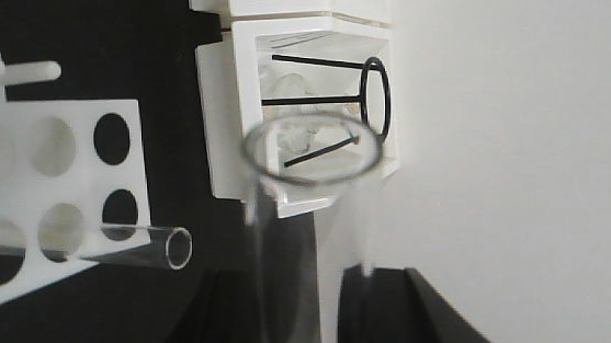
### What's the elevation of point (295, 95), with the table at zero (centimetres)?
5.9 centimetres

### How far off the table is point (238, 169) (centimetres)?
2.8 centimetres

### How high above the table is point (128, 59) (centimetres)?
0.0 centimetres

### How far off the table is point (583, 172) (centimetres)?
30.9 centimetres

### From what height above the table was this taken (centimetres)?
24.1 centimetres

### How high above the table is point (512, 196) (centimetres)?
24.2 centimetres

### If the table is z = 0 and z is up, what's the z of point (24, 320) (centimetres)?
0.0 centimetres

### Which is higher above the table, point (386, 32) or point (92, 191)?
point (386, 32)

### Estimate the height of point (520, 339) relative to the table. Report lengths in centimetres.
24.8 centimetres

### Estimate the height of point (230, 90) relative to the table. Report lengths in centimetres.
3.7 centimetres

